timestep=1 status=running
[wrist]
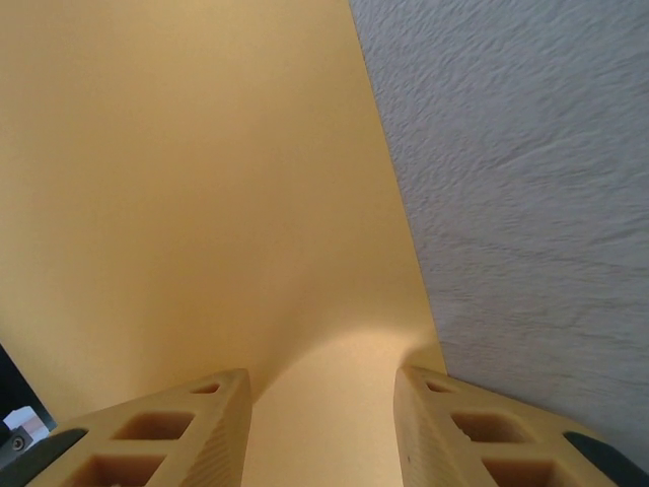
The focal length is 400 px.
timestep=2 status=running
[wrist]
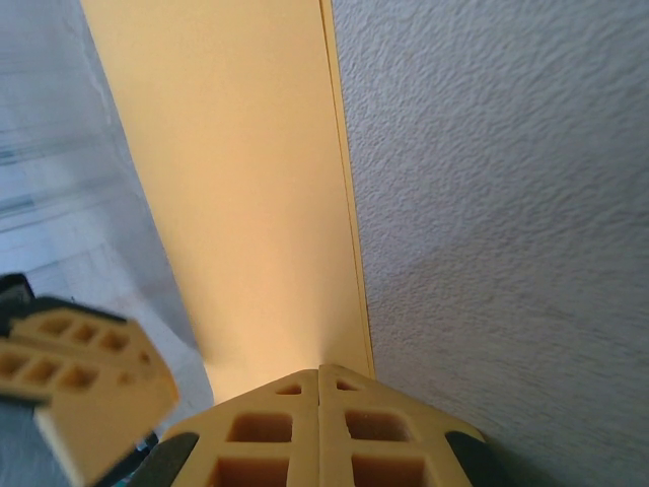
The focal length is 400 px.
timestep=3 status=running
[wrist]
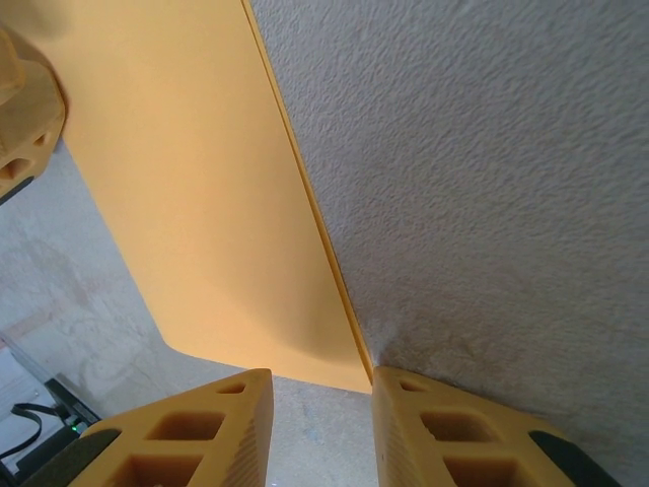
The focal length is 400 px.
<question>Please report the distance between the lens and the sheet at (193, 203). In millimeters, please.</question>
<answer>105 mm</answer>
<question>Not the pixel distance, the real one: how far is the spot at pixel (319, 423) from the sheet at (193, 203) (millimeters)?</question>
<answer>75 mm</answer>
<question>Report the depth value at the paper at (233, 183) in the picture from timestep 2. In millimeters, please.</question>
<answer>87 mm</answer>
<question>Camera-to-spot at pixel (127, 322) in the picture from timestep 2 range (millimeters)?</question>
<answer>166 mm</answer>
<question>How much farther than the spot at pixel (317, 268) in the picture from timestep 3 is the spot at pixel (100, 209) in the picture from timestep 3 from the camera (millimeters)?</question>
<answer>56 mm</answer>
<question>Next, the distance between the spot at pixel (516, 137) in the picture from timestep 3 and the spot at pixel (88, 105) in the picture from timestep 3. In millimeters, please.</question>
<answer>114 mm</answer>
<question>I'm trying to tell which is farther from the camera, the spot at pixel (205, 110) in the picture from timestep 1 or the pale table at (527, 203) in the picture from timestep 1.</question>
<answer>The spot at pixel (205, 110) in the picture from timestep 1</answer>
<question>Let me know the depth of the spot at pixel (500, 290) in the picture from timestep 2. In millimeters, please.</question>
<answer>47 mm</answer>
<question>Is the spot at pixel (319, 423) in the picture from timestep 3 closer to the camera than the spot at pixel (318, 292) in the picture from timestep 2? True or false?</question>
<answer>False</answer>
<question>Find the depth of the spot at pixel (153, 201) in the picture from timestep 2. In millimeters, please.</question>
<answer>135 mm</answer>
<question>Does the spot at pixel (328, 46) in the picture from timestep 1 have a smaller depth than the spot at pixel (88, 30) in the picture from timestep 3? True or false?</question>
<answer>True</answer>
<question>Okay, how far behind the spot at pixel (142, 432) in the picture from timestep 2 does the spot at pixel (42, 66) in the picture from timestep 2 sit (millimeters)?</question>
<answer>56 mm</answer>
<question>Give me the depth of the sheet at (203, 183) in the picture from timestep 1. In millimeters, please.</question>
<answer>97 mm</answer>
